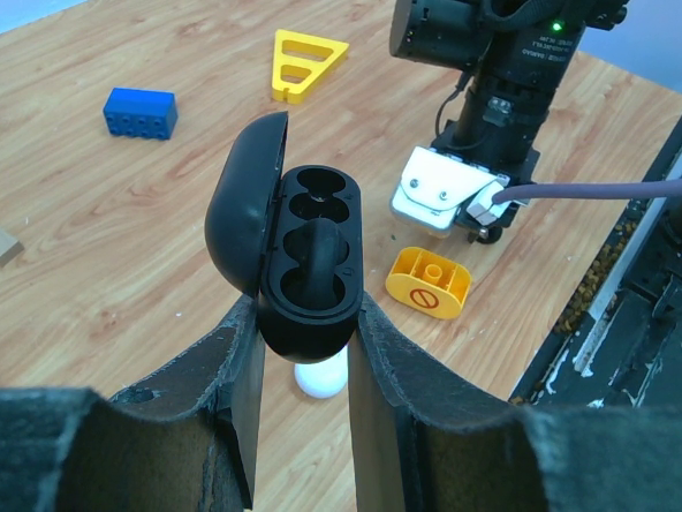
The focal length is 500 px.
Query: To get the white oval pebble over to the blue block at (141, 112), would it have to go right or left in the image?
Result: left
Query: The blue block at (141, 112) doesn't move. Which way, right or left, does the yellow triangle need to travel in the image to reach it?
Result: left
Query: Seen from the camera, does the charging case at (305, 333) appear farther or closer than the yellow triangle?
Result: closer
Query: camera-relative depth of the charging case at (305, 333) versus the blue block at (141, 112): farther or closer?
Result: closer
Query: The charging case at (305, 333) is where the white oval pebble needs to go. Does it have to move closer to the camera or farther from the camera?
Result: closer
Query: Is the blue block at (141, 112) under 2.4 cm across?
Result: no
